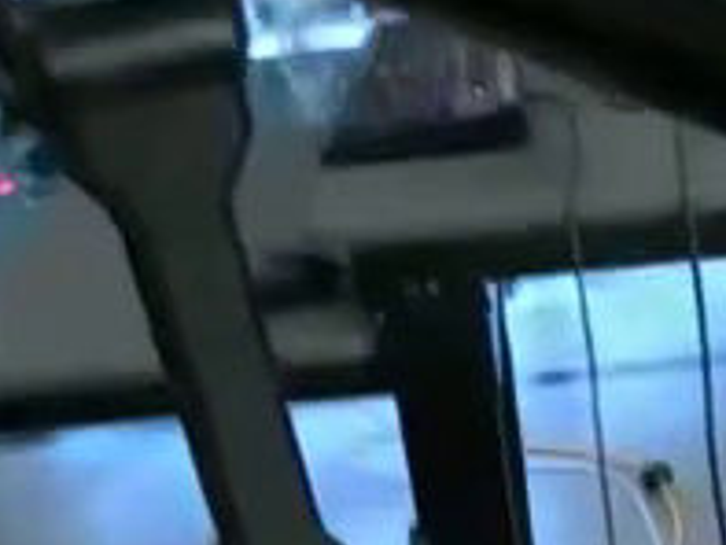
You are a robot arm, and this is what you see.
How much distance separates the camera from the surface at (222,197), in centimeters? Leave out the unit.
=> 48.4
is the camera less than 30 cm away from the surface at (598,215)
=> No.
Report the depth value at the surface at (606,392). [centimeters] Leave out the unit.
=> 266.7
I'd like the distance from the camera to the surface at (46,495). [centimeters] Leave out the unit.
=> 264.2
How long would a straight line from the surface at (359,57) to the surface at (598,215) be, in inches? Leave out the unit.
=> 15.6
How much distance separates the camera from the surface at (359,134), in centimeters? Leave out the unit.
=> 94.4
